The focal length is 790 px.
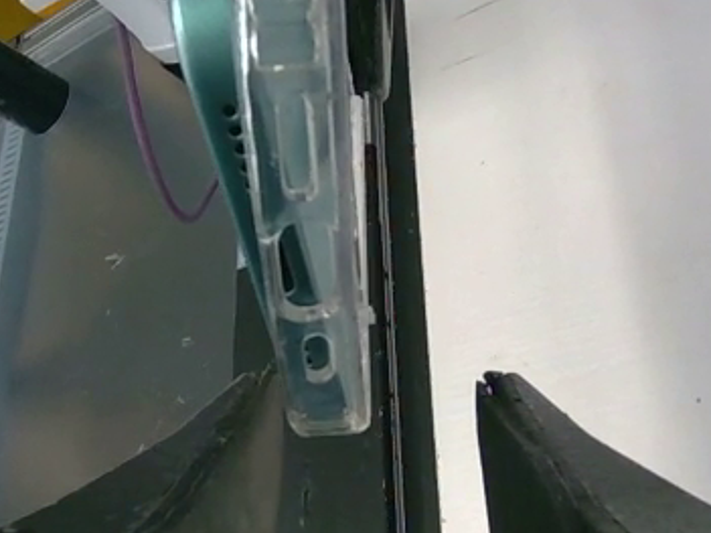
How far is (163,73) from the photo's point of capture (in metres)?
0.774

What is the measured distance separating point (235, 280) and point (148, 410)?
0.122 metres

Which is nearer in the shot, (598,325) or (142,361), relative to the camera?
(598,325)

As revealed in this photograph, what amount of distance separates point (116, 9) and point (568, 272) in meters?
0.319

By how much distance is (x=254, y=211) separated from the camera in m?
0.087

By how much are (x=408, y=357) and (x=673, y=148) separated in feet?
0.660

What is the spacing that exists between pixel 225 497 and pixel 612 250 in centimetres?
38.7

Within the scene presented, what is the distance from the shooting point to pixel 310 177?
8.5cm

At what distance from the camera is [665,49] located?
47.1cm

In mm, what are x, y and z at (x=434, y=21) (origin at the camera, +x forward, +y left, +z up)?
(593, -59, 183)

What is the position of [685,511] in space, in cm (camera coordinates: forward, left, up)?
(8.1, -3.5, -2.6)

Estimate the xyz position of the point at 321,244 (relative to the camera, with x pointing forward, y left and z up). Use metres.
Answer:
(0.090, 0.004, 0.002)

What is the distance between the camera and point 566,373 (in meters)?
0.433

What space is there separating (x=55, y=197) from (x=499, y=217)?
50.4 cm

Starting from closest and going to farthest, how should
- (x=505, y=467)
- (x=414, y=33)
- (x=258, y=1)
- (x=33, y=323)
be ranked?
(x=258, y=1)
(x=505, y=467)
(x=414, y=33)
(x=33, y=323)

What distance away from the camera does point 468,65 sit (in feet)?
1.825

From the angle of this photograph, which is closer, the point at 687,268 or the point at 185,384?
the point at 687,268

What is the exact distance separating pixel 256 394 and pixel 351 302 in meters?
0.040

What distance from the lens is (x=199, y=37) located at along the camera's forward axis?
80 mm

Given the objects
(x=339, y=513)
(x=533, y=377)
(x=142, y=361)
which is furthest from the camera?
(x=142, y=361)

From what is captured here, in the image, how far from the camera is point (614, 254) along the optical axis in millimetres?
442

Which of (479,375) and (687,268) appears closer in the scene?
(687,268)

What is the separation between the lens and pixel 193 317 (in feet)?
2.047
